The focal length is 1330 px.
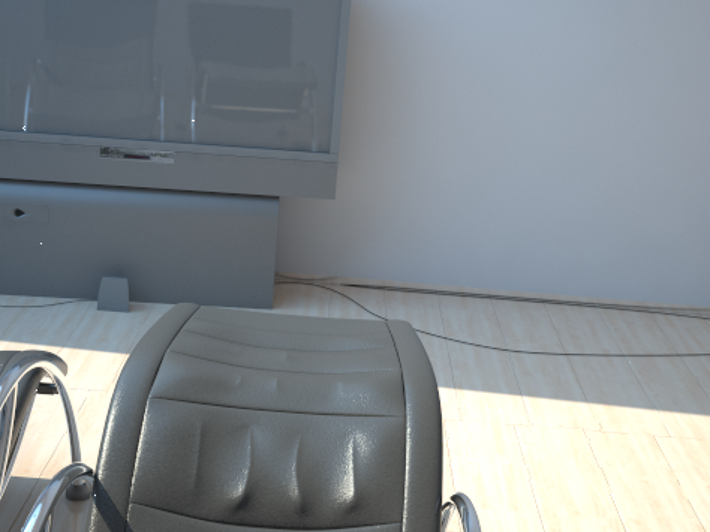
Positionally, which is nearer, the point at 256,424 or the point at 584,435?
the point at 256,424

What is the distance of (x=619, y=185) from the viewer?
6.10 metres

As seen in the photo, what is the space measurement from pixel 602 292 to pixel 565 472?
6.72ft

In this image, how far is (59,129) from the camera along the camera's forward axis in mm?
5545

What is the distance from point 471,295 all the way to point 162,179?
156cm

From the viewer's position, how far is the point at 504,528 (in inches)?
153

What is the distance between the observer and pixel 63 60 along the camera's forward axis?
5.47m

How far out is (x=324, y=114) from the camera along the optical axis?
5614 millimetres

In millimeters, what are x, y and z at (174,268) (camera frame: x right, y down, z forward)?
(-770, 13, 5690)

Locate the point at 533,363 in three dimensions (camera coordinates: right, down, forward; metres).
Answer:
(0.72, 0.39, 5.36)

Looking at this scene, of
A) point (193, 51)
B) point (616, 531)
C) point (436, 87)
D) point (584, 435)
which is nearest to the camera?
point (616, 531)

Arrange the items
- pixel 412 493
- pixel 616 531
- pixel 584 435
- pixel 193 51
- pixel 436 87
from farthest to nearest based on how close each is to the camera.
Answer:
1. pixel 436 87
2. pixel 193 51
3. pixel 584 435
4. pixel 616 531
5. pixel 412 493

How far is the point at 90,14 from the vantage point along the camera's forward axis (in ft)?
17.8

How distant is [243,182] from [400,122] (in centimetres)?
83

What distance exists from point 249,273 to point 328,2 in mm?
1194

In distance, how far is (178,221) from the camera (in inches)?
222

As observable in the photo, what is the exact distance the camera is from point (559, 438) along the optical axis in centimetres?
460

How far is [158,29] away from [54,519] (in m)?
2.42

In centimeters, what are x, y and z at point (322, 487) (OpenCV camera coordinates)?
(-7, 46, 274)

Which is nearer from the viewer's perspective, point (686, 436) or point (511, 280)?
point (686, 436)

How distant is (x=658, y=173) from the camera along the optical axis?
608cm

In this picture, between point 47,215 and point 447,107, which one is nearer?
point 47,215

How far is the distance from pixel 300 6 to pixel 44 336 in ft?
5.55
